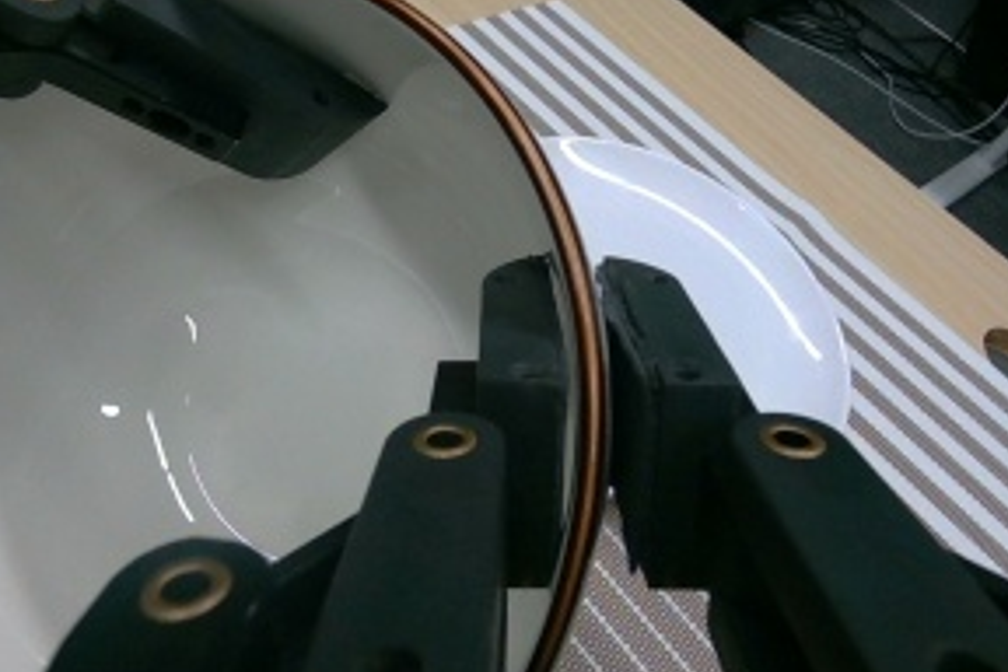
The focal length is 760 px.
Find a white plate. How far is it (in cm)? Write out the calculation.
Pixel: (663, 218)
Opposite edges: (567, 141), (849, 388)
Size in pixels = sqrt((849 - 567)**2 + (388 - 141)**2) = 375 px
Physical size ~ 18.0 cm
Distance from the camera = focal length * physical size / size in pixels = 760 * 18.0 / 375 = 36.5 cm
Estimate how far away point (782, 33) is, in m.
1.976
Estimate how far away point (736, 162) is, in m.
0.459
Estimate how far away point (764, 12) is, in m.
1.940
